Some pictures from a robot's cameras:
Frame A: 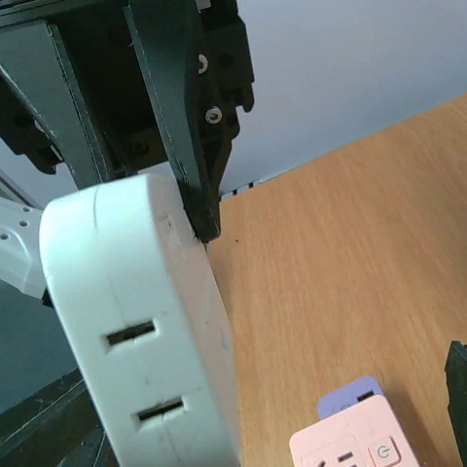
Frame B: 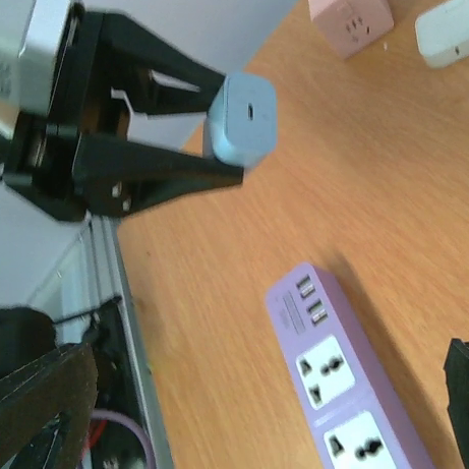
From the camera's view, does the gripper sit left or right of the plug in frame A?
Left
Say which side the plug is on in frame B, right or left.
Right
